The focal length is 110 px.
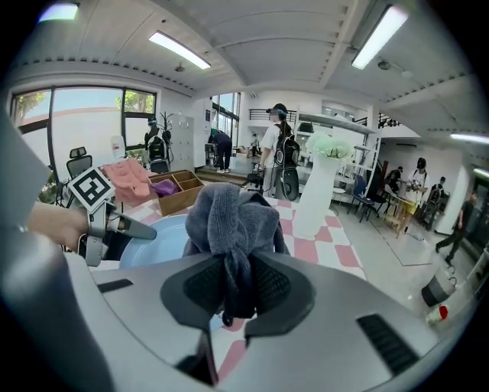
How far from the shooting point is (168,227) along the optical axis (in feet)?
0.823

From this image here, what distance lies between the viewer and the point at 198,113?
350.7 centimetres

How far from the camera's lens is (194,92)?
2.990 meters

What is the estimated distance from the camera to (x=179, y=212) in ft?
1.287

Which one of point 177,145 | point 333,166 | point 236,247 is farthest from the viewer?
point 177,145

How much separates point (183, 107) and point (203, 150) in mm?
1629

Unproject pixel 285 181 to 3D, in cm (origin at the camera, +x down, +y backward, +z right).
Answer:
(-16.3, -148.7, 57.4)

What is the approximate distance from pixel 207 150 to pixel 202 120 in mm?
1155

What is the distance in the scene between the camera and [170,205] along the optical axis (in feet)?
1.214

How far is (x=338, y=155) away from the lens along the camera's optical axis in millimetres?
221

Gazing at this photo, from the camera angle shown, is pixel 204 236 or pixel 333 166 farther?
pixel 333 166

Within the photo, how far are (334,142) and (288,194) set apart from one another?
4.660 feet

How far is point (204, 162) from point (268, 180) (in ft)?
10.410

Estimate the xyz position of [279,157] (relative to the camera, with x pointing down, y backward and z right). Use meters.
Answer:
(-0.439, -1.343, 0.460)

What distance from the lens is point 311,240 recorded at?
305 millimetres

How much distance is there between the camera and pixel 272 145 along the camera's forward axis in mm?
1339

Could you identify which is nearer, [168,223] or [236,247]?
[236,247]

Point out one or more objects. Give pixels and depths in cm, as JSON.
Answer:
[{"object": "cloth", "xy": [230, 218], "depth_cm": 8.1}]
